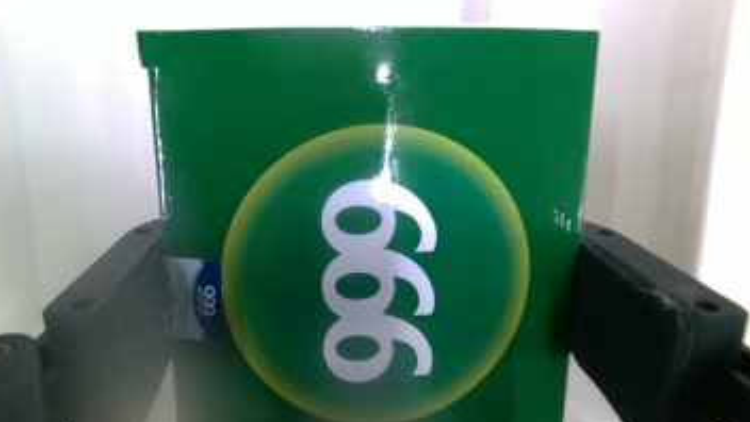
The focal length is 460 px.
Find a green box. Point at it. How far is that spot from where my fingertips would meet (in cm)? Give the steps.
Where the fingertips would meet: pixel (359, 239), depth ≈ 11.2 cm
Green box: pixel (371, 150), depth ≈ 7.7 cm
Ahead = object depth − fingertip depth = 7.7 − 11.2 = -3.5 cm
Right of the fingertips ≈ -0.1 cm
Down from the fingertips ≈ -1.7 cm
Straight-line distance = √(ahead² + right² + down²) = √((-3.5)² + (-0.1)² + (-1.7)²) = 3.9 cm
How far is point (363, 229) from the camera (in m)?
0.079
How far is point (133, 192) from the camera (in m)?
0.235
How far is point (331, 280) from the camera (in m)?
0.080
